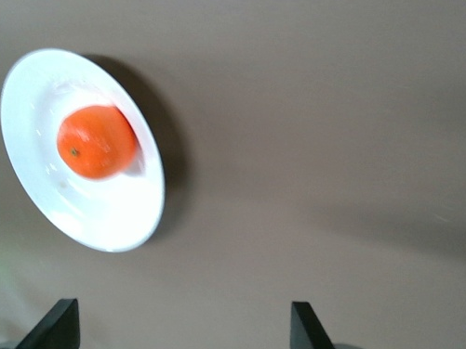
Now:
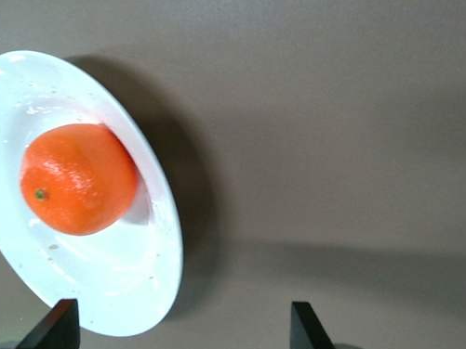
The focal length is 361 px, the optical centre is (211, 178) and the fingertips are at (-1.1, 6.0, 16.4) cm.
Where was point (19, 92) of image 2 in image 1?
[52, 75]
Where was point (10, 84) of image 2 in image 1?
[46, 70]
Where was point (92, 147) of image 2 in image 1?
[110, 123]
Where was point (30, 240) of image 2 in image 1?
[46, 179]
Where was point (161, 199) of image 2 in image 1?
[152, 161]
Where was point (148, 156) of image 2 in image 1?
[148, 135]
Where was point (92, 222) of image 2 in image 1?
[105, 173]
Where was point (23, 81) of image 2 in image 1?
[54, 69]
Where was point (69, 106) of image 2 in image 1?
[88, 89]
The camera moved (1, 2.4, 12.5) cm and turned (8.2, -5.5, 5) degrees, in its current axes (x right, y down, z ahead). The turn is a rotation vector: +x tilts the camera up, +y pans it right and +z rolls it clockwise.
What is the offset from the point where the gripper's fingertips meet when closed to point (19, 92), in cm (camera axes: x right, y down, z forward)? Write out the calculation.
Match in image 1: (52, 75)
Lens distortion: small
Without the rotation = (52, 75) rotated by (-8.2, 5.5, -5) degrees = (90, 143)
Disparity in x = 90 - 19 = 71 px
Pixels from centre = 90 - 211 = -121 px
Depth = (focal length · move right - pixels from centre · move ahead) / disparity = (361 · 1 - (-121) · 12.5) / 71 = (361 - (-1512.5)) / 71 = 1873.5 / 71 = 26.4 cm
Right of the camera ≈ -14.2 cm
Down from the camera ≈ -6.4 cm
Offset = (right, down, depth) - fingertips = (-14.2, -6.4, 26.4) - (-1.1, 6.0, 16.4) = (-13.1, -12.4, 10.0) cm
Between the fingers? no
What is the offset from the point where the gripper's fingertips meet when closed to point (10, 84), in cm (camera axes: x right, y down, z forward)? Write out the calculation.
Match in image 1: (46, 70)
Lens distortion: small
Without the rotation = (46, 70) rotated by (-8.2, 5.5, -5) degrees = (84, 139)
Disparity in x = 84 - 10 = 74 px
Pixels from centre = 84 - 211 = -127 px
Depth = (focal length · move right - pixels from centre · move ahead) / disparity = (361 · 1 - (-127) · 12.5) / 74 = (361 - (-1587.5)) / 74 = 1948.5 / 74 = 26.3 cm
Right of the camera ≈ -14.8 cm
Down from the camera ≈ -7.0 cm
Offset = (right, down, depth) - fingertips = (-14.8, -7.0, 26.3) - (-1.1, 6.0, 16.4) = (-13.7, -13.0, 9.9) cm
Between the fingers? no
